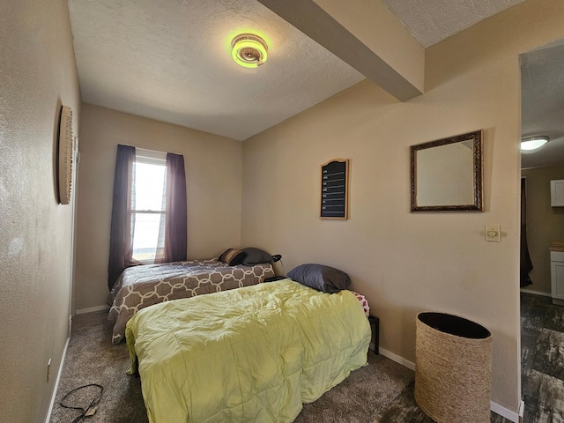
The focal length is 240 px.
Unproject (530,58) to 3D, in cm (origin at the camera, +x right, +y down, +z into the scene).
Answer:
(171, -105, 164)

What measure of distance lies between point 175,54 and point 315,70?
1.31 metres

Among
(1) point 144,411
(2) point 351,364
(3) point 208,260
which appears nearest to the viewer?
(1) point 144,411

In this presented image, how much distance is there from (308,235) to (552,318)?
3.45m

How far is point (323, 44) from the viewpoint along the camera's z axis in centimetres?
152

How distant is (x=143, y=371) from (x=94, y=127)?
332cm

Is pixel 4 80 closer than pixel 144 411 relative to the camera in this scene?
Yes

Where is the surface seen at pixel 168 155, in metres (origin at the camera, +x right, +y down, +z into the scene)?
(-1.76, -0.87, 3.72)

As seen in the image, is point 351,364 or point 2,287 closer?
point 2,287

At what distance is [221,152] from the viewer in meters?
4.31

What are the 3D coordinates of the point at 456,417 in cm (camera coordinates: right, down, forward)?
(107, 126, 147)

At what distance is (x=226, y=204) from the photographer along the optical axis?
14.3 ft

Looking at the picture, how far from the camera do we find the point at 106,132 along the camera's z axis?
3297mm

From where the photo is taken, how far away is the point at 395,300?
86.1 inches

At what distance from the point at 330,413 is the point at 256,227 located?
9.18 feet

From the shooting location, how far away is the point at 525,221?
183 inches

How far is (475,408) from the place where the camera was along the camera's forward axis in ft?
4.73

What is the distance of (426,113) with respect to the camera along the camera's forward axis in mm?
2033

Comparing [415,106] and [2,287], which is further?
[415,106]

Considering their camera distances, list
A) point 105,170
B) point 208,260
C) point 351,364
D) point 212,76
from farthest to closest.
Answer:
point 208,260 → point 105,170 → point 212,76 → point 351,364

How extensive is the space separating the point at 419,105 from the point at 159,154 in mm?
3471

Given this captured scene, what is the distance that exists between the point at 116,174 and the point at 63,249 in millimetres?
1660

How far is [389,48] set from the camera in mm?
1682
